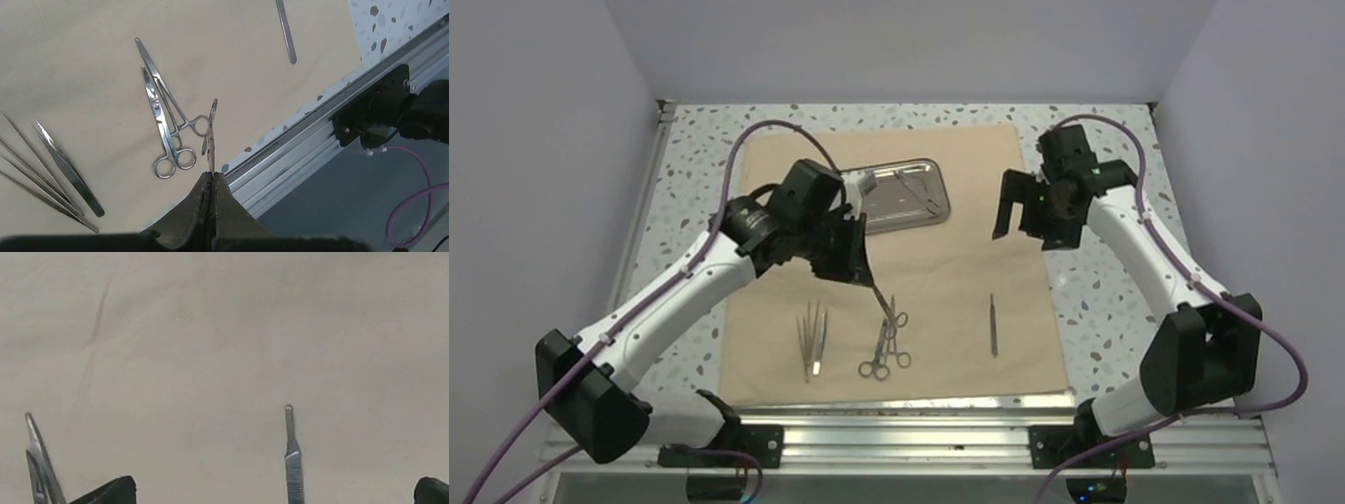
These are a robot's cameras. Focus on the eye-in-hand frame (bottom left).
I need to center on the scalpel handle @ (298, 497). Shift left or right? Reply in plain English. To line up with the scalpel handle @ (298, 497), the gripper must shift right.
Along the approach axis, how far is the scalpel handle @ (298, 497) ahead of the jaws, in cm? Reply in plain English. In the gripper's forward direction, the gap from the tips to the scalpel handle @ (298, 497) measures 8.8 centimetres.
